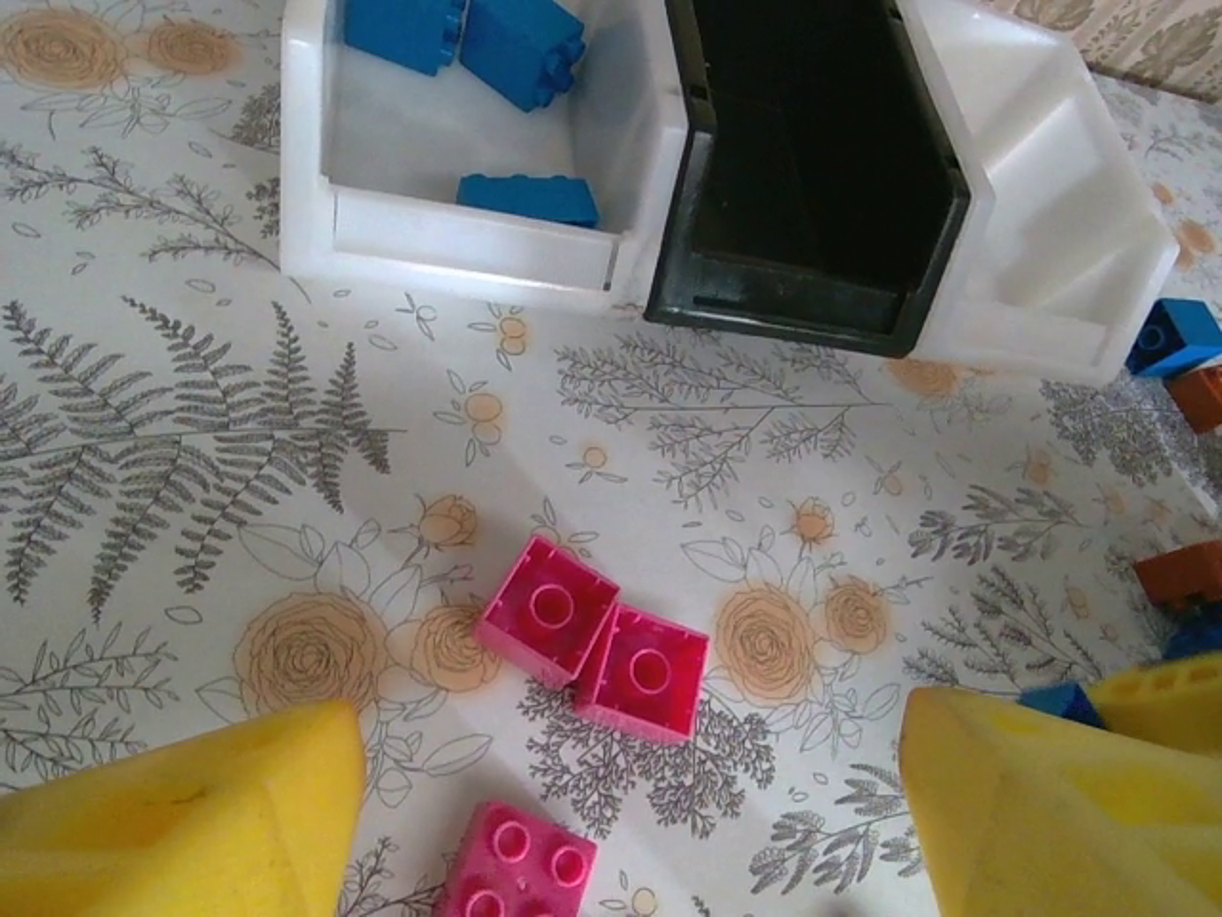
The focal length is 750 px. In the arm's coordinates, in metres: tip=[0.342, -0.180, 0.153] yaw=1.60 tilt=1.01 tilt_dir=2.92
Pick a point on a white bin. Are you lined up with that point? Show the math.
White bin: pixel (478, 245)
Going straight down, the gripper lands at: (452, 810)
Error right in the image: about -0.015 m, after correcting for the viewing angle (in raw pixels, the point is right of the landing spot)
Error up in the image: about 0.163 m
Image right, in the arm's axes = (cos(yaw), sin(yaw)) = (cos(1.60), sin(1.60)) = (-0.029, 1.000)
Image up, in the arm's axes = (-sin(yaw), cos(yaw)) = (-1.000, -0.029)
Move = error right * image right + error up * image up = -0.015 * (-0.029, 1.000) + 0.163 * (-1.000, -0.029) = (-0.163, -0.020) m
Goal = tip + move = (0.342, -0.180) + (-0.163, -0.020) = (0.179, -0.200) m
Length of the move = sqrt((-0.163)^2 + (-0.020)^2) = 0.164 m
Lined up (within 0.02 m)? 0.164 >= 0.02, so no
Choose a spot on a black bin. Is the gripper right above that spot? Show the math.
Black bin: pixel (802, 172)
Going straight down, the gripper lands at: (452, 810)
Error right in the image: about 0.143 m
Error up in the image: about 0.291 m
Image right, in the arm's axes = (cos(yaw), sin(yaw)) = (cos(1.60), sin(1.60)) = (-0.029, 1.000)
Image up, in the arm's axes = (-sin(yaw), cos(yaw)) = (-1.000, -0.029)
Move = error right * image right + error up * image up = 0.143 * (-0.029, 1.000) + 0.291 * (-1.000, -0.029) = (-0.295, 0.135) m
Goal = tip + move = (0.342, -0.180) + (-0.295, 0.135) = (0.047, -0.045) m
Length of the move = sqrt((-0.295)^2 + 0.135^2) = 0.324 m
Lined up (within 0.02 m)? 0.324 >= 0.02, so no
